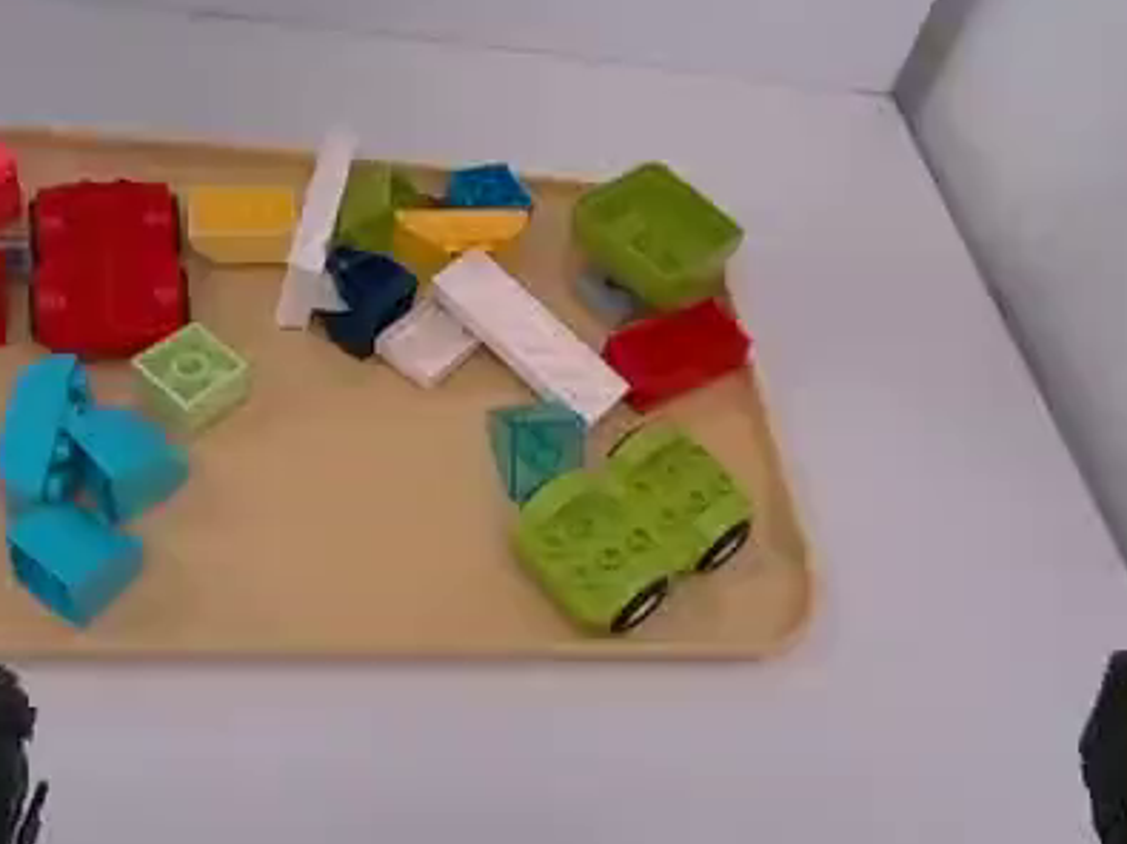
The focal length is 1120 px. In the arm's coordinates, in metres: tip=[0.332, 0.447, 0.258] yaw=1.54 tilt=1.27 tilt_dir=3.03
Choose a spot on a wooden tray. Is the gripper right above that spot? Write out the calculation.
Wooden tray: at (340, 517)
Spot straight below the gripper: below the picture
Gap right in the picture ≈ -0.024 m
Gap up in the picture ≈ 0.216 m
Picture right, in the arm's axes = (cos(yaw), sin(yaw)) = (cos(1.54), sin(1.54)) = (0.031, 1.000)
Picture up, in the arm's axes = (-sin(yaw), cos(yaw)) = (-1.000, 0.031)
Move = gap right × picture right + gap up × picture up = -0.024 × (0.031, 1.000) + 0.216 × (-1.000, 0.031) = (-0.217, -0.017) m
Target = tip + move = (0.332, 0.447) + (-0.217, -0.017) = (0.115, 0.430) m
Distance to move = √((-0.217)² + (-0.017)²) = 0.218 m
Lined up (within 0.02 m)? 0.218 ≥ 0.02, so no
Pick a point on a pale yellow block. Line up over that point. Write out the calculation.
Pale yellow block: at (232, 223)
Spot straight below the gripper: below the picture
Gap right in the picture ≈ -0.093 m
Gap up in the picture ≈ 0.347 m
Picture right, in the arm's axes = (cos(yaw), sin(yaw)) = (cos(1.54), sin(1.54)) = (0.031, 1.000)
Picture up, in the arm's axes = (-sin(yaw), cos(yaw)) = (-1.000, 0.031)
Move = gap right × picture right + gap up × picture up = -0.093 × (0.031, 1.000) + 0.347 × (-1.000, 0.031) = (-0.350, -0.082) m
Target = tip + move = (0.332, 0.447) + (-0.350, -0.082) = (-0.018, 0.365) m
Distance to move = √((-0.350)² + (-0.082)²) = 0.359 m
Lined up already (within 0.02 m)? 0.359 ≥ 0.02, so no
